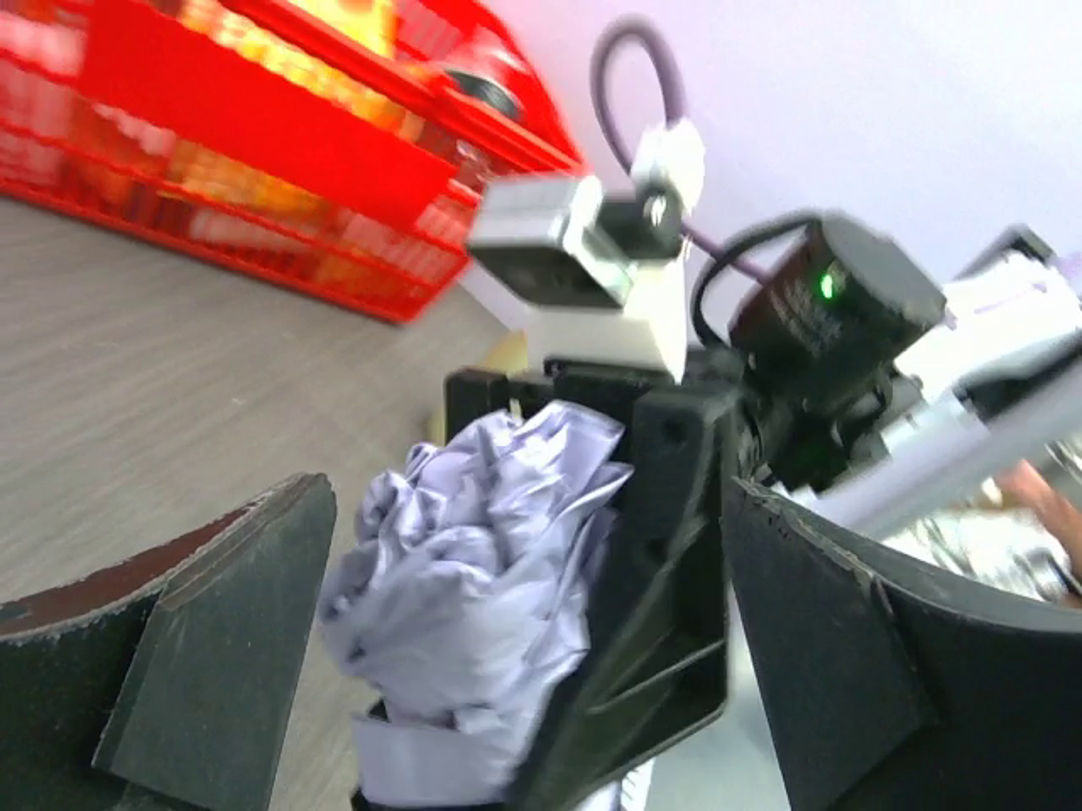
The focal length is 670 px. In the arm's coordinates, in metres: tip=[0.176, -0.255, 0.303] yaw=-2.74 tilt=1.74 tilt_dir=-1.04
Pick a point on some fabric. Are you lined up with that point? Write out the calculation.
Fabric: at (452, 607)
Where the gripper would land, going straight down: (471, 547)
Gap right in the image ≈ 0.001 m
Gap up in the image ≈ -0.012 m
Image right, in the arm's axes = (cos(yaw), sin(yaw)) = (cos(-2.74), sin(-2.74)) = (-0.920, -0.391)
Image up, in the arm's axes = (-sin(yaw), cos(yaw)) = (0.391, -0.920)
Move = gap right · image right + gap up · image up = 0.001 · (-0.920, -0.391) + (-0.012) · (0.391, -0.920) = (-0.006, 0.011) m
New position = tip + move = (0.176, -0.255) + (-0.006, 0.011) = (0.170, -0.244) m
Distance to move = √((-0.006)² + 0.011²) = 0.013 m
Lined up (within 0.02 m)? 0.013 < 0.02, so yes
